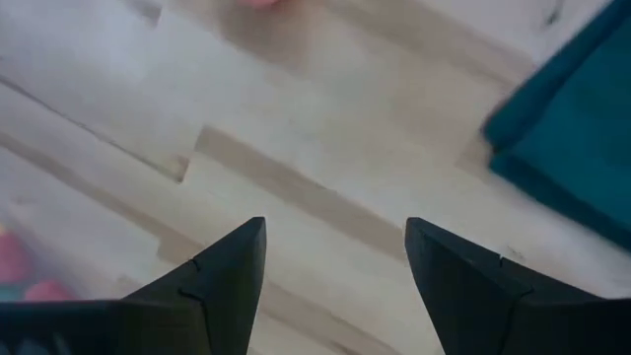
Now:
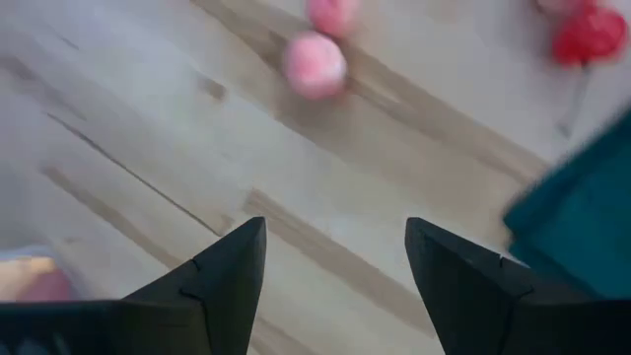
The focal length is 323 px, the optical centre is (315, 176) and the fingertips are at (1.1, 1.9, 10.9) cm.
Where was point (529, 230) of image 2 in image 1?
[512, 140]
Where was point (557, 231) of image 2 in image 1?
[542, 137]
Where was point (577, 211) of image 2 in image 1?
[564, 112]
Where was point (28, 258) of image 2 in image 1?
out of view
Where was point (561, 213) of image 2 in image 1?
[546, 116]
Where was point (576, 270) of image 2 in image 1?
[562, 179]
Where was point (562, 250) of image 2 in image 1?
[547, 159]
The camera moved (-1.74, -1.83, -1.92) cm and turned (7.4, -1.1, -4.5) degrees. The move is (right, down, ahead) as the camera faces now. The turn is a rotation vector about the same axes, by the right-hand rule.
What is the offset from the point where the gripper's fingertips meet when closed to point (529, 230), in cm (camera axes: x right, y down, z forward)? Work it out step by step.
In image 1: (512, 140)
Lens distortion: small
Corrected for the turn = (512, 140) rotated by (-7.4, 1.1, 4.5) degrees = (521, 198)
Disparity in y = 198 − 230 = -32 px
Pixels from centre = 198 − 176 = 22 px
Depth = (focal length × move down − pixels from centre × move ahead) ÷ disparity = (323 × (-1.83) − 22 × (-1.92)) ÷ (-32) = (-591.09 − (-42.24)) ÷ (-32) = -548.85 ÷ (-32) = 17.2 cm
Right of the camera ≈ 11.6 cm
Down from the camera ≈ 2.9 cm
Offset = (right, down, depth) − fingertips = (11.6, 2.9, 17.2) − (1.1, 1.9, 10.9) = (10.5, 1.0, 6.3) cm
Between the fingers? no
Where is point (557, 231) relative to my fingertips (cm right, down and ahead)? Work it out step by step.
In image 1: (542, 137)
Lens distortion: small
Corrected for the turn = (542, 137) rotated by (-7.4, 1.1, 4.5) degrees = (551, 197)
Disparity in y = 197 − 231 = -34 px
Pixels from centre = 197 − 176 = 21 px
Depth = (focal length × move down − pixels from centre × move ahead) ÷ disparity = (323 × (-1.83) − 21 × (-1.92)) ÷ (-34) = (-591.09 − (-40.32)) ÷ (-34) = -550.77 ÷ (-34) = 16.2 cm
Right of the camera ≈ 12.3 cm
Down from the camera ≈ 2.8 cm
Offset = (right, down, depth) − fingertips = (12.3, 2.8, 16.2) − (1.1, 1.9, 10.9) = (11.2, 0.9, 5.3) cm
Between the fingers? no
